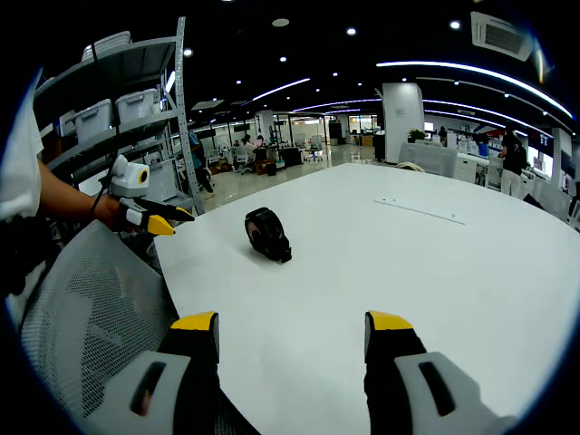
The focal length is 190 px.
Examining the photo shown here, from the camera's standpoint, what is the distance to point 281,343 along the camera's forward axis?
197 millimetres

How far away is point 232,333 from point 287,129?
5.95 m

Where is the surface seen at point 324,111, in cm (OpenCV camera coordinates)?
(101.6, -356.2, 523.1)

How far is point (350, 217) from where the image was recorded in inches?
18.73

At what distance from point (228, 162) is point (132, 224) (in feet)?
18.43

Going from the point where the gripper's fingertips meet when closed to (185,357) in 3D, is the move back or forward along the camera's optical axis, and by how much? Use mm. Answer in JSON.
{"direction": "back", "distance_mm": 70}

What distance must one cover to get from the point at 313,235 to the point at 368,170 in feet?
2.36

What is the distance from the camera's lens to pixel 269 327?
0.22 meters

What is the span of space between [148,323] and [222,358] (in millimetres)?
111

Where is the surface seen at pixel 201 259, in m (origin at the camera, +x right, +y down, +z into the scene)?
(-0.198, 0.077, 0.379)

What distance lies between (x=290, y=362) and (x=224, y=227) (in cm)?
42.2

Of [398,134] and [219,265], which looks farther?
[398,134]

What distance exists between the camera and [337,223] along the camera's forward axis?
0.45 meters

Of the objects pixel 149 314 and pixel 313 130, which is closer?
pixel 149 314

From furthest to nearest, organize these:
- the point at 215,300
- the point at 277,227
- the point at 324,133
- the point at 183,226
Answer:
the point at 324,133 → the point at 183,226 → the point at 277,227 → the point at 215,300

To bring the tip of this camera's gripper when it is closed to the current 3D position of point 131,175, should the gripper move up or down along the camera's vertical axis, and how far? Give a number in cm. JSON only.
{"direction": "up", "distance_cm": 14.9}

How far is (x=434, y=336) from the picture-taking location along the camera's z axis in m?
0.16

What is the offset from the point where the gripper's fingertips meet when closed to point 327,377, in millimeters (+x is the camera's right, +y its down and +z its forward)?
(32, 98, 24)

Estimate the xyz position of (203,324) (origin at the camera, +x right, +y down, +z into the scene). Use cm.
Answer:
(-4.7, 5.3, 8.3)

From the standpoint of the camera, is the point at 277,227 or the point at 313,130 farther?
the point at 313,130

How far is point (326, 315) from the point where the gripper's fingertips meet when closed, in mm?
125

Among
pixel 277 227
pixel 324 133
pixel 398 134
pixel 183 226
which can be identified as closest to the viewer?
pixel 277 227

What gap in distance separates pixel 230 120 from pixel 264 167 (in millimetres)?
2209

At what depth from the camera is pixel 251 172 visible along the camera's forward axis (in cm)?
501.2

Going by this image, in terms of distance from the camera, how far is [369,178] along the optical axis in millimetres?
793

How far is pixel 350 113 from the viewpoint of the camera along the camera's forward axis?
5.16m

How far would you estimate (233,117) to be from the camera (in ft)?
16.61
